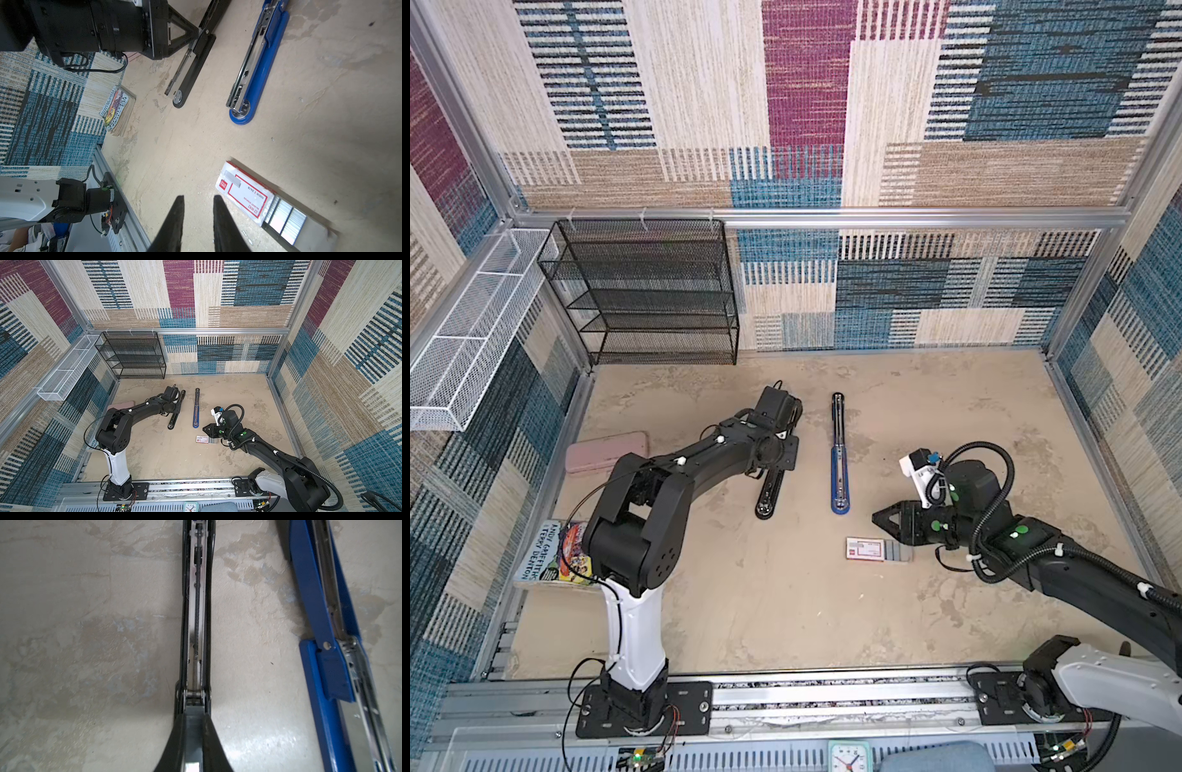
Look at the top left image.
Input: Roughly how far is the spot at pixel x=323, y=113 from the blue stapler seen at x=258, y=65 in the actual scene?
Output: It's about 3.7 in.
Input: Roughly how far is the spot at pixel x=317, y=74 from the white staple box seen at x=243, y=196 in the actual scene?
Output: It's about 6.2 in.
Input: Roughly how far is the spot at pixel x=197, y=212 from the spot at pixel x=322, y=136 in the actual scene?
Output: It's about 7.7 in.
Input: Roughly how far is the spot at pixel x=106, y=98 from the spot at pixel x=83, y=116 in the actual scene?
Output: It's about 4.5 in.
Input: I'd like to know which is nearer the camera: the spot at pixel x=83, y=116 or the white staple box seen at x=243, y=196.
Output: The white staple box seen at x=243, y=196 is closest.
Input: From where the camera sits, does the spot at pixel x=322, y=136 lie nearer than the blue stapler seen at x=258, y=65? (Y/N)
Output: Y
